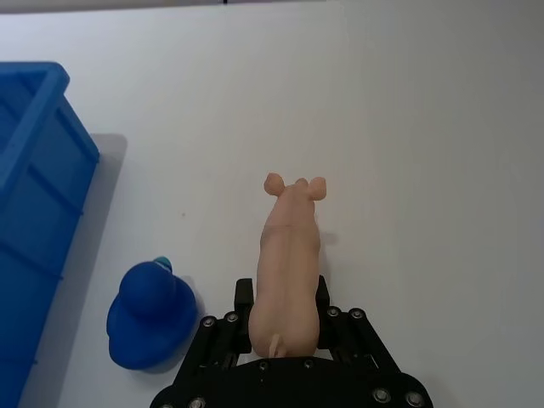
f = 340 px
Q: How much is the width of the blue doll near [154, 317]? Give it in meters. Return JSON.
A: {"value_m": 0.044}
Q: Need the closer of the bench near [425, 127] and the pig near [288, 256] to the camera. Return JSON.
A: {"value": "pig"}
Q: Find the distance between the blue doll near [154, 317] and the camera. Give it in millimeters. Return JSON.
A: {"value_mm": 161}
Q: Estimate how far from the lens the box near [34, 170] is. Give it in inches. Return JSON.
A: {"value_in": 7.3}
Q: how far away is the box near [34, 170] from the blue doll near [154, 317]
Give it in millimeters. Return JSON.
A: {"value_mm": 108}
